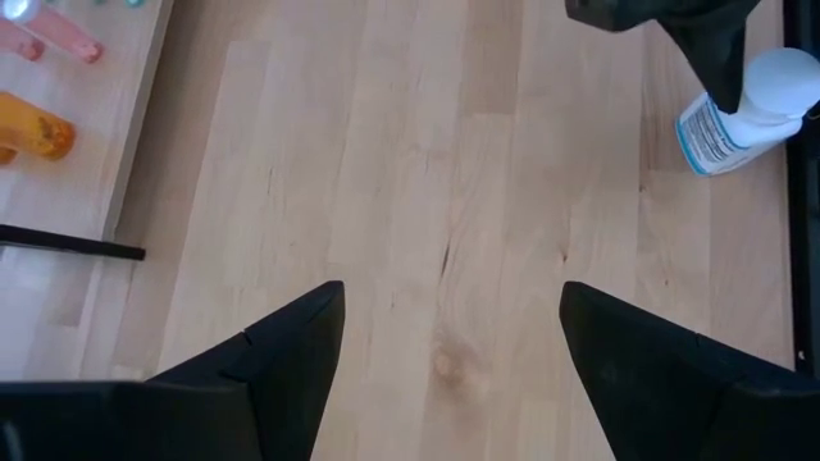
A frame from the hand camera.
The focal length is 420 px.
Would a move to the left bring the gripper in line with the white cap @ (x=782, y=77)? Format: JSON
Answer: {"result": false}
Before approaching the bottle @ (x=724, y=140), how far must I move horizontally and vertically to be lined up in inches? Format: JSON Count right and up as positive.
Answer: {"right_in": 7.1, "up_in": 0.9}
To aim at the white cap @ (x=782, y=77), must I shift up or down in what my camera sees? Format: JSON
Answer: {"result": "up"}
